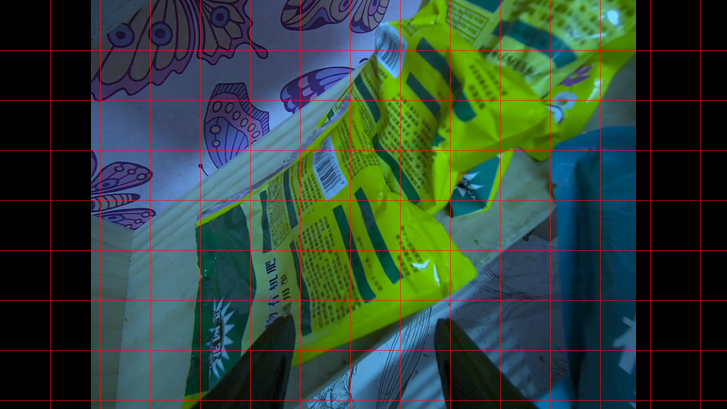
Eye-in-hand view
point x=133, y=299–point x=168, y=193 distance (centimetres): 22.2
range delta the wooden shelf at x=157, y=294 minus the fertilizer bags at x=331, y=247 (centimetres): 6.4
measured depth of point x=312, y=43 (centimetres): 35.7
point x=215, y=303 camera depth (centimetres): 13.8
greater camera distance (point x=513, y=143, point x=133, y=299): point x=133, y=299
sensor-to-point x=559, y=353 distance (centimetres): 24.7
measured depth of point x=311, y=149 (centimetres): 14.6
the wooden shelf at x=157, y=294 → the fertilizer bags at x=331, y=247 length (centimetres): 15.8
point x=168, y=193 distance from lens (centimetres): 34.6
